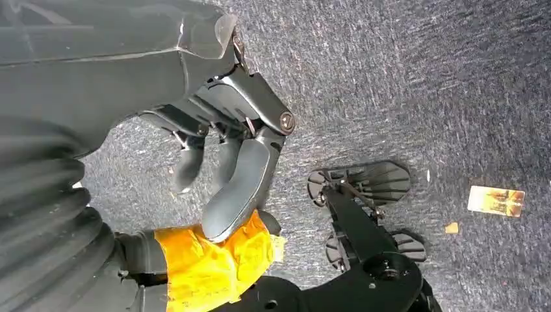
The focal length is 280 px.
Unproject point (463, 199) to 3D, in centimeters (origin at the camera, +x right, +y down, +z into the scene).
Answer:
(37.4, 8.7, 56.2)

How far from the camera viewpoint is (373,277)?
26.7 cm

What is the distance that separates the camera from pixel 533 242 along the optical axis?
20.81 inches

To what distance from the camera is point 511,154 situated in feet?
1.666

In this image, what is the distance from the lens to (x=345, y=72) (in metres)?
0.598

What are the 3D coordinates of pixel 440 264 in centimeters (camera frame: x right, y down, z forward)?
(35.8, 23.9, 61.6)

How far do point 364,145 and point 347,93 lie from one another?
119 millimetres

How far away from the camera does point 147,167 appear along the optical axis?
0.976 metres

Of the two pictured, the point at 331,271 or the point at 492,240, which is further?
the point at 331,271

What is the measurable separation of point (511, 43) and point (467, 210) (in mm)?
317

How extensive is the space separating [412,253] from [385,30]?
0.483 metres

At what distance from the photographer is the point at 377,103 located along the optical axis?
0.586 metres

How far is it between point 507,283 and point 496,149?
28.8 cm

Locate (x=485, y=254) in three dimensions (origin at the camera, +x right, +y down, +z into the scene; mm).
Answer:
(427, 202, 571)

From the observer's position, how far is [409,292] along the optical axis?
24.2 centimetres

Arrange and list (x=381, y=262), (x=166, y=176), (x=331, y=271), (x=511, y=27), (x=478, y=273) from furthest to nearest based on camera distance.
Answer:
(x=166, y=176) → (x=331, y=271) → (x=478, y=273) → (x=511, y=27) → (x=381, y=262)

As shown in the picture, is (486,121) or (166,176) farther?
(166,176)

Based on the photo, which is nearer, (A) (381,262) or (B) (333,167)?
(A) (381,262)

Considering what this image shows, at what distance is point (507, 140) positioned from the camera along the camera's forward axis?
0.504 m

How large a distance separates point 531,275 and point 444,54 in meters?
0.469

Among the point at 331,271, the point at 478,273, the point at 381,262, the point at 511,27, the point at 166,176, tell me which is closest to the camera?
the point at 381,262

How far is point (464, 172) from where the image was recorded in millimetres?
548

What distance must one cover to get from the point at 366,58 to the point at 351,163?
0.755 feet
